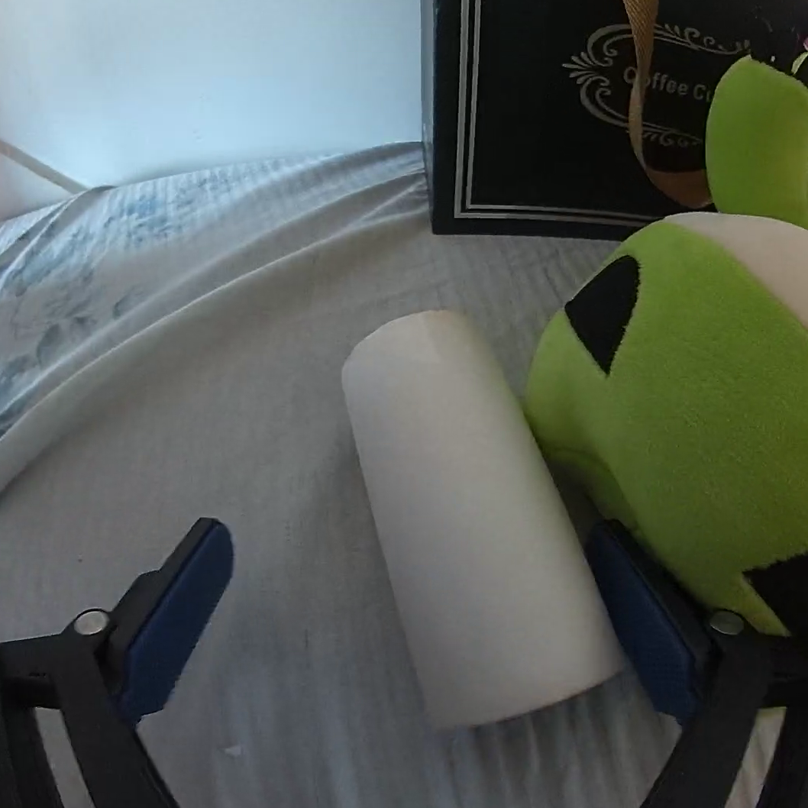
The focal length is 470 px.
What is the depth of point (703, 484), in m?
0.068
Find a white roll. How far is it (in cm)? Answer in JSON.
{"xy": [466, 526], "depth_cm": 9.3}
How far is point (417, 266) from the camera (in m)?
0.207
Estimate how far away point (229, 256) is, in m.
0.211
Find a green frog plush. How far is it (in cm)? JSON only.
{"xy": [748, 450], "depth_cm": 6.2}
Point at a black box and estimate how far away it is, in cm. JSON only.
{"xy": [573, 97], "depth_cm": 16.0}
